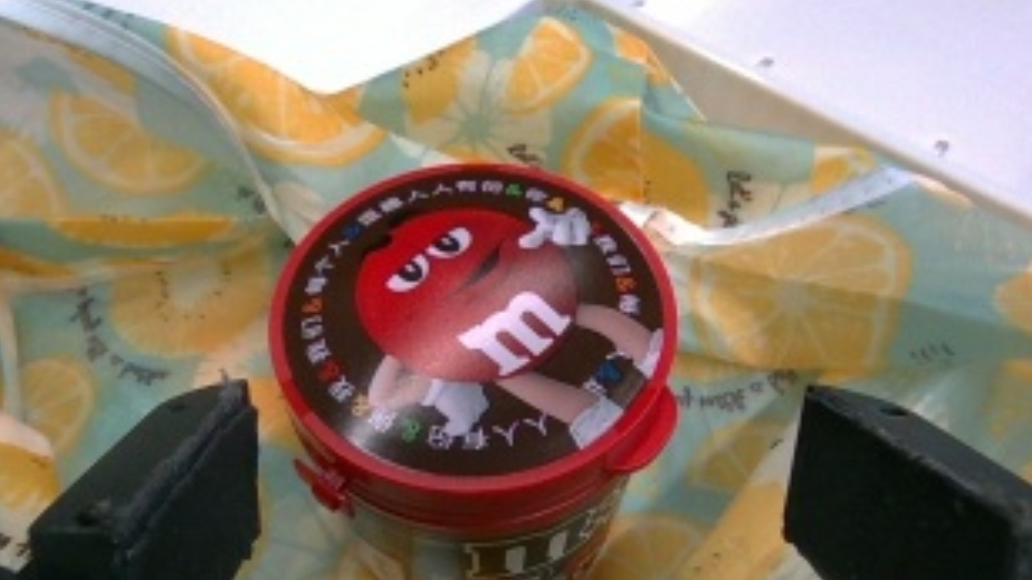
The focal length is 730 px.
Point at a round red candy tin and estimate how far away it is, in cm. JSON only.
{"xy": [477, 306], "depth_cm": 11.2}
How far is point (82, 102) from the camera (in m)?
0.189
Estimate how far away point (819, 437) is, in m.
0.091
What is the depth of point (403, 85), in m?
0.197
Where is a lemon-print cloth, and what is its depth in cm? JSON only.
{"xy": [51, 182], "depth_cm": 20.0}
